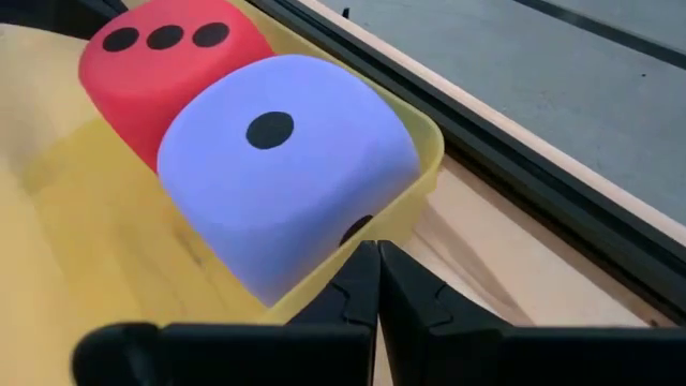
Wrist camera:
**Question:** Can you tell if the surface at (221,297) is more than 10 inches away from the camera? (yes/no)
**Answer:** no

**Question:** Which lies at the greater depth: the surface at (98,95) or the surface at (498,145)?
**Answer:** surface at (498,145)

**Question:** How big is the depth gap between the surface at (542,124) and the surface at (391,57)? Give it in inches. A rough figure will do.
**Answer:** 39

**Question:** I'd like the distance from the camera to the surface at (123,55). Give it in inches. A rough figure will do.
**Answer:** 6

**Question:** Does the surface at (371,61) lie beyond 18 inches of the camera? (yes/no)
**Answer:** no

